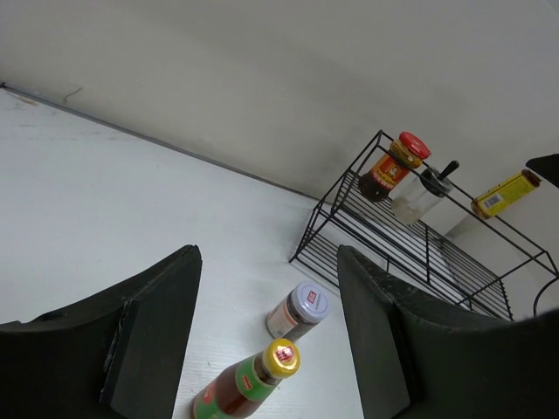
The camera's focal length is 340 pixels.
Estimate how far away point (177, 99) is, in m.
0.651
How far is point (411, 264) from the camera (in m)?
0.862
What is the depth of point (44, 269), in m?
0.422
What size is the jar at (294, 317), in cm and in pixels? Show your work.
True span ≈ 10.8 cm
Endpoints: (274, 337), (323, 289)
Span in pixels = √((323 − 274)² + (337 − 289)²) = 69 px
